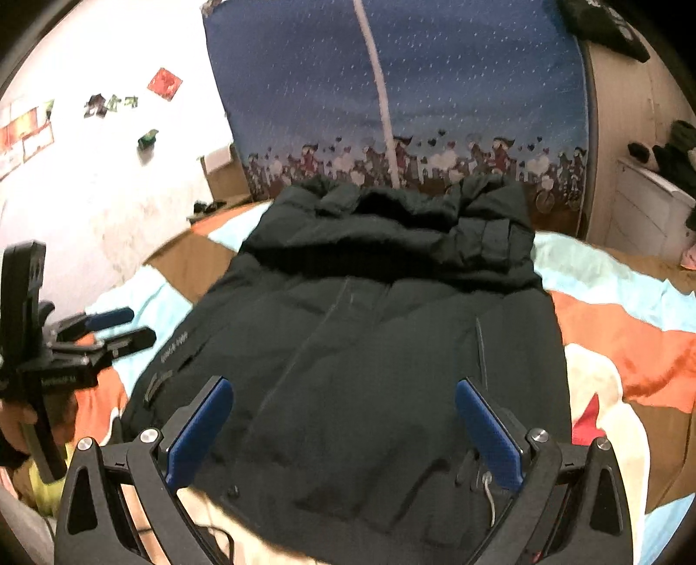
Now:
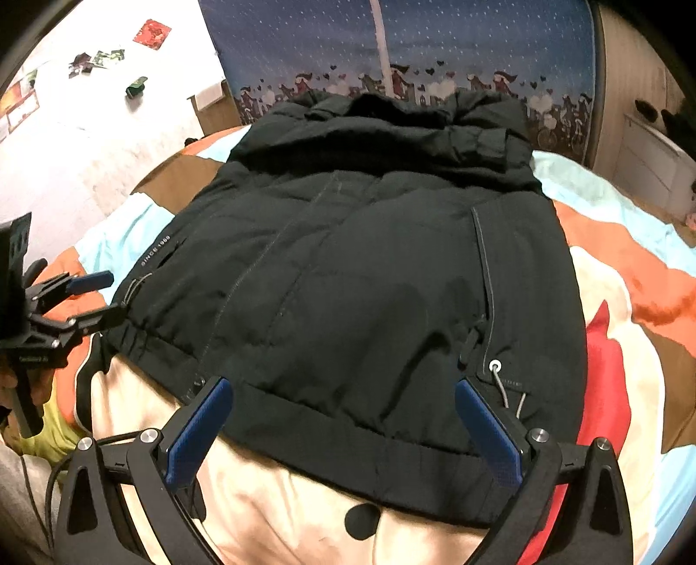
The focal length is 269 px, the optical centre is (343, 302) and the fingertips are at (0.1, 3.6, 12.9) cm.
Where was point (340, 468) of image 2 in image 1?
[357, 560]
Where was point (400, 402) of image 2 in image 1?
[408, 512]
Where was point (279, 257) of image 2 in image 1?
[299, 380]
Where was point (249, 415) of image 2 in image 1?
[282, 521]
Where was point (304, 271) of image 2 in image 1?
[324, 399]
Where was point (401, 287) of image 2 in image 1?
[409, 426]
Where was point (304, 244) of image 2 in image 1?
[322, 367]
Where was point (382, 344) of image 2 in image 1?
[393, 471]
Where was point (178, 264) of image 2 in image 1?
[199, 374]
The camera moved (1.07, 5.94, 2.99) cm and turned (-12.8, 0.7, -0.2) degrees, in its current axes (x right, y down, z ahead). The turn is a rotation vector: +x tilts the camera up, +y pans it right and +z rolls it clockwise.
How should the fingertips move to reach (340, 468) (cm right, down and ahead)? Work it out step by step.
Same point in image 1: (357, 560)
Lens distortion: too large to triangulate
Estimated depth ≈ 13.8 cm
Right of the camera ≈ -0.2 cm
Down from the camera ≈ 9.9 cm
Offset = (right, down, depth) - fingertips = (-0.2, 9.9, 13.8) - (0.1, 3.6, 12.9) = (-0.3, 6.3, 0.9) cm
If I closed now, would that point be between the fingertips? no
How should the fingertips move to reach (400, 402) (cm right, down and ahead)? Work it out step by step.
Same point in image 1: (408, 512)
Lens distortion: too large to triangulate
Estimated depth ≈ 14.8 cm
Right of the camera ≈ 3.3 cm
Down from the camera ≈ 5.9 cm
Offset = (right, down, depth) - fingertips = (3.3, 5.9, 14.8) - (0.1, 3.6, 12.9) = (3.2, 2.3, 1.9) cm
If I closed now, would that point be between the fingertips? no
